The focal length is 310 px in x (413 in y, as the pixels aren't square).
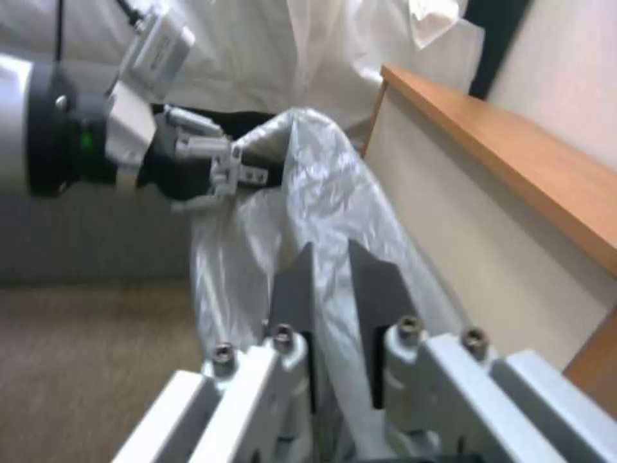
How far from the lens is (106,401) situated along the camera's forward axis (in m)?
0.512

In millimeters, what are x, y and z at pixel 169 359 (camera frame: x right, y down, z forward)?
(-269, 181, 597)

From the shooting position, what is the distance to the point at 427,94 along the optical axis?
0.421m

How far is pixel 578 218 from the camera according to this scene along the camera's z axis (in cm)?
22.8

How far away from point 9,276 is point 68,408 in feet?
0.844

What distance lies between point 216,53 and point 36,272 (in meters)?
0.495

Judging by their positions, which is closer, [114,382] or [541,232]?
[541,232]

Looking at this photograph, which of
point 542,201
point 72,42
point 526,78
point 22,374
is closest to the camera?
point 542,201

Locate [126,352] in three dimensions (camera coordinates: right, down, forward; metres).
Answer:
(-0.342, 0.166, 0.578)

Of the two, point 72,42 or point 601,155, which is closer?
point 72,42

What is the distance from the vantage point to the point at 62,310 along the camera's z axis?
0.595 meters

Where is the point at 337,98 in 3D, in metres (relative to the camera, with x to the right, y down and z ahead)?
(0.054, -0.190, 0.583)

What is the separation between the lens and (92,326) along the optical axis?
593 mm

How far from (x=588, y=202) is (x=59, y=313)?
0.807m

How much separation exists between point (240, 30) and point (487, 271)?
1.294 ft

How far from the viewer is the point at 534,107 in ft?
2.065

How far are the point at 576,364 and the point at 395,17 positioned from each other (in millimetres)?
497

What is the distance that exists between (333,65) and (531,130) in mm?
349

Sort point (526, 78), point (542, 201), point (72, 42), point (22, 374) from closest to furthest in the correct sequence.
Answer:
1. point (542, 201)
2. point (72, 42)
3. point (22, 374)
4. point (526, 78)

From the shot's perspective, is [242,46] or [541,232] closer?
[541,232]

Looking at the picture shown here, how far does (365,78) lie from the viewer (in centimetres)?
57.8

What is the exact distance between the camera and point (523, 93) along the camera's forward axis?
2.137ft

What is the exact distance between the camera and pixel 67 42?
408 millimetres
